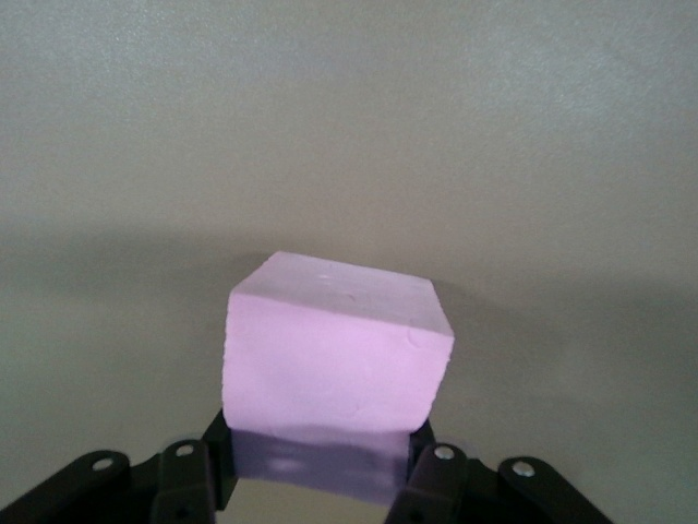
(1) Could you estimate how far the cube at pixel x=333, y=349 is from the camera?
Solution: 11.8 centimeters.
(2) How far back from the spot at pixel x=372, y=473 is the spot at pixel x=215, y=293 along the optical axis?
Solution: 7.3 centimeters.
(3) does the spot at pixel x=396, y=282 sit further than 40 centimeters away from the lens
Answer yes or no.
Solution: No.
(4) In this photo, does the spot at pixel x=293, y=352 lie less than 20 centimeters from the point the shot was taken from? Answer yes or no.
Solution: Yes.
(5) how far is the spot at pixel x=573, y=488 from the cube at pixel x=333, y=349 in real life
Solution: 6.8 centimeters.
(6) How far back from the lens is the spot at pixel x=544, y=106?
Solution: 17.3 centimeters.
